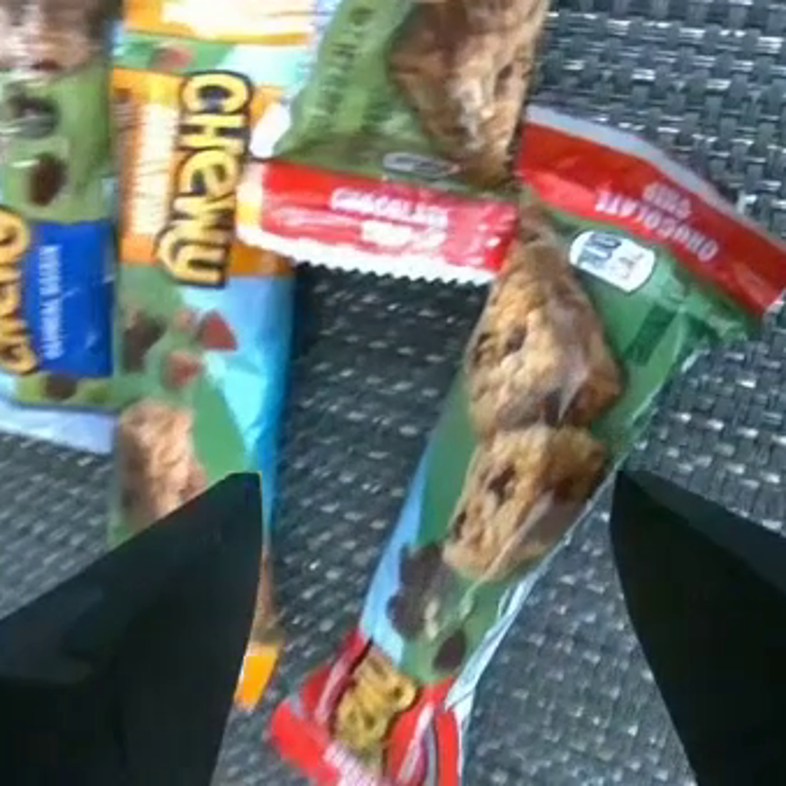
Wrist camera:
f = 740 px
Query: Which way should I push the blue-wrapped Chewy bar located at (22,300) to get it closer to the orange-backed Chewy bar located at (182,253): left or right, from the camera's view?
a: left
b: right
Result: b: right
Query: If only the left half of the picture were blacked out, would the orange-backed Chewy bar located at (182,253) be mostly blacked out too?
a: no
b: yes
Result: b: yes
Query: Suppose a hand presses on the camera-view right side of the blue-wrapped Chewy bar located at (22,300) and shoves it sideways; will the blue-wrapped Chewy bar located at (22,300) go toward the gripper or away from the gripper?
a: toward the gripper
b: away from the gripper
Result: b: away from the gripper
